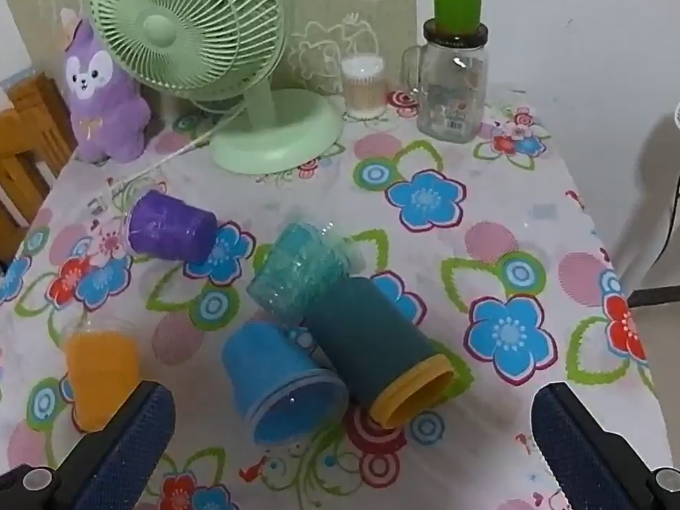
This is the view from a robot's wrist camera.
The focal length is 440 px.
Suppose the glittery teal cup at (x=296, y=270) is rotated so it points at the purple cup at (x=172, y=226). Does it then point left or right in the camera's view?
left
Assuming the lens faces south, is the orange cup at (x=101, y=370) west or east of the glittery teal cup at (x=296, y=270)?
east
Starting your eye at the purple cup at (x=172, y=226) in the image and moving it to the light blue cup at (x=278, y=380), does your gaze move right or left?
right
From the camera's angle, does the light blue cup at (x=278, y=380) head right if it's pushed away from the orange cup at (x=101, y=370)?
yes
